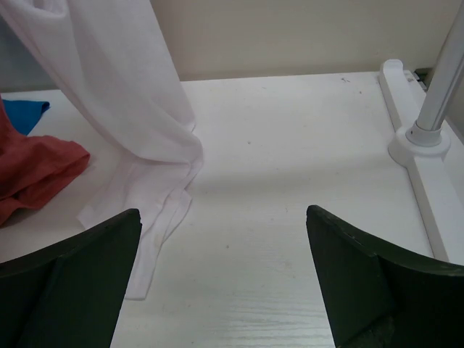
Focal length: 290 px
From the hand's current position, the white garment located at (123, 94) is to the left.
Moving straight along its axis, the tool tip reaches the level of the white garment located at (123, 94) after 133 millimeters.
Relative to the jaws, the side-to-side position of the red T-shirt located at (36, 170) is 236 millimeters left.
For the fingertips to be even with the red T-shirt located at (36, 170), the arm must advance 149 millimeters.
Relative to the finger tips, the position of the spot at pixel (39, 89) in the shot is higher.
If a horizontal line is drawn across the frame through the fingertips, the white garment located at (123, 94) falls above it.
